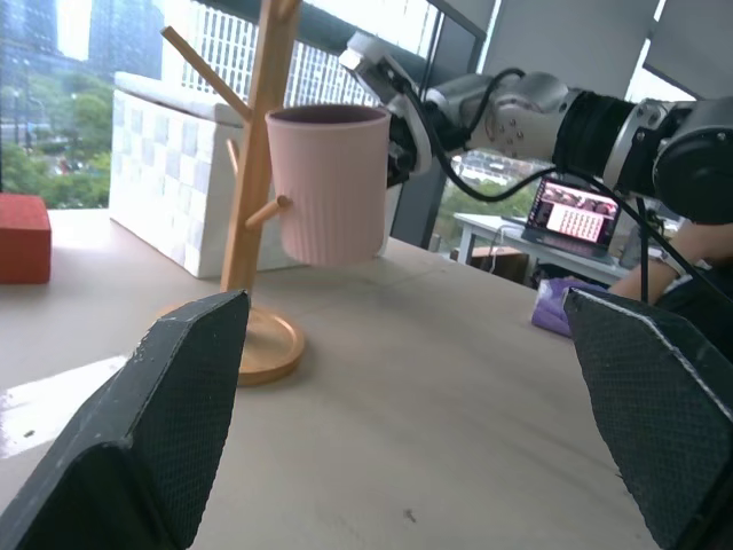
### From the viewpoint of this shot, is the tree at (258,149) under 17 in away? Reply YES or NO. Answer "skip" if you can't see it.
YES

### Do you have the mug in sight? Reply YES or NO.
YES

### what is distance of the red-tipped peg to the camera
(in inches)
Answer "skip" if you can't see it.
skip

